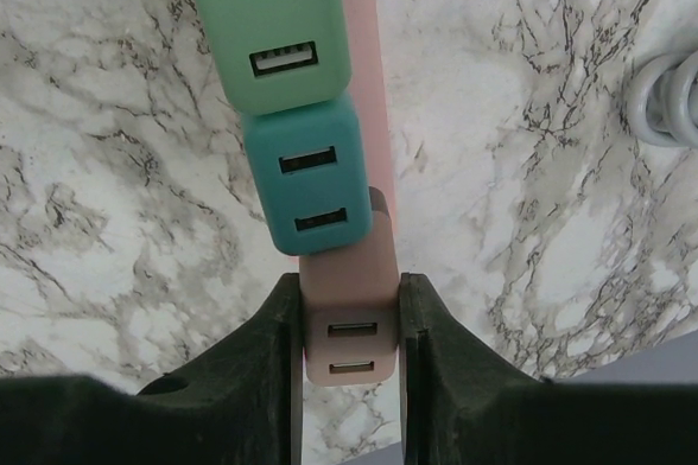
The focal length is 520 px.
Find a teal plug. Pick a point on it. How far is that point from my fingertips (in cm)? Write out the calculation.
Where the fingertips would meet: pixel (356, 274), depth ≈ 14.9 cm
Teal plug: pixel (300, 141), depth ≈ 10.8 cm
Forward = object depth − fingertip depth = 10.8 − 14.9 = -4.1 cm
Right of the fingertips ≈ -1.0 cm
Down from the fingertips ≈ -3.3 cm
Distance = √(forward² + right² + down²) = √((-4.1)² + (-1.0)² + (-3.3)²) = 5.4 cm
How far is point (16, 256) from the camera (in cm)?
19.6
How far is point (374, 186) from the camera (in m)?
0.150
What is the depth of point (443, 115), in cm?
20.5
